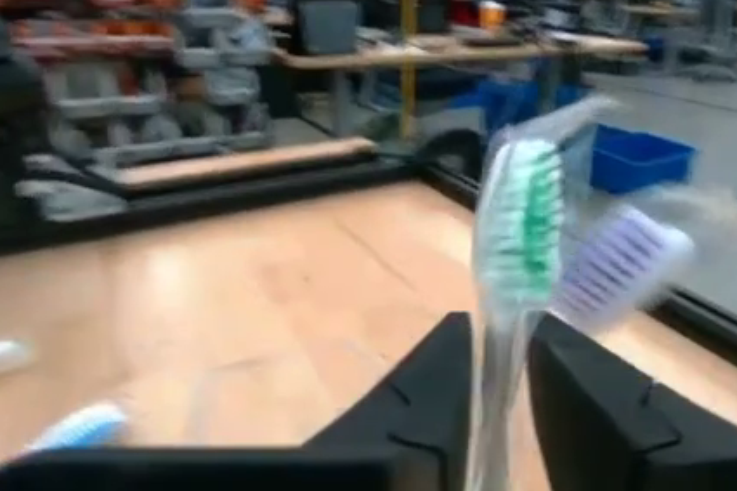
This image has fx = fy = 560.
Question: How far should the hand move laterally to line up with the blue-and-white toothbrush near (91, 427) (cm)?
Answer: 17.0 to the left

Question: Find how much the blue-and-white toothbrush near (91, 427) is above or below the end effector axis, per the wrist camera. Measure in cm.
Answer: 11.3 down

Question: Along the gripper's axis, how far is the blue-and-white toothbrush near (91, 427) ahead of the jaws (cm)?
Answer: 10.9

